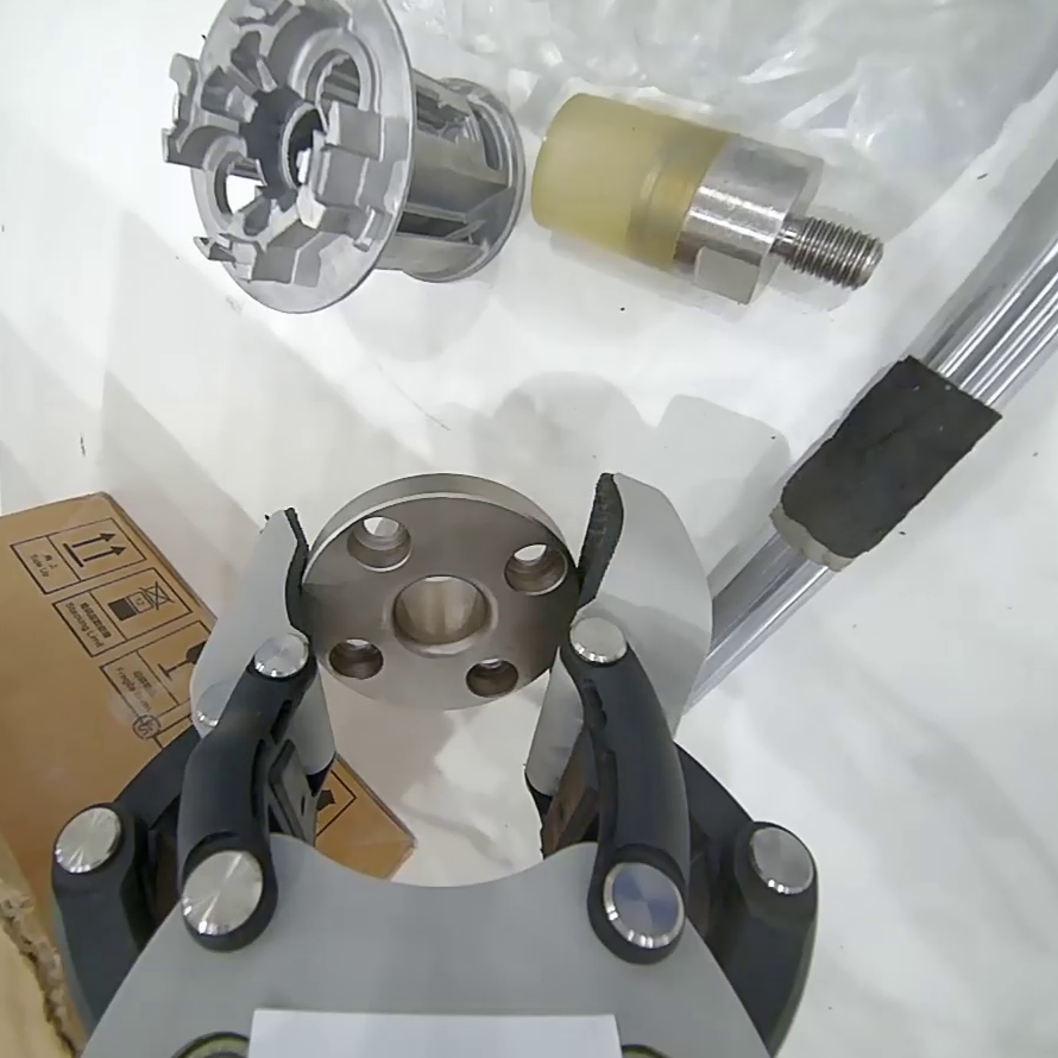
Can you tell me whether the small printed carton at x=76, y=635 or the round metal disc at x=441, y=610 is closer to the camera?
The round metal disc
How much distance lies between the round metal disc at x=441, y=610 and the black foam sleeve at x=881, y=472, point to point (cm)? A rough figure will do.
8 cm
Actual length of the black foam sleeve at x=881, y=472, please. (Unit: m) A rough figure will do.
0.04 m
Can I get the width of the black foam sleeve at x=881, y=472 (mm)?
19 mm
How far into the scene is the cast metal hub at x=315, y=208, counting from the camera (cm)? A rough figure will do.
9 cm
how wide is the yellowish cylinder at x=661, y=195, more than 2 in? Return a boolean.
False
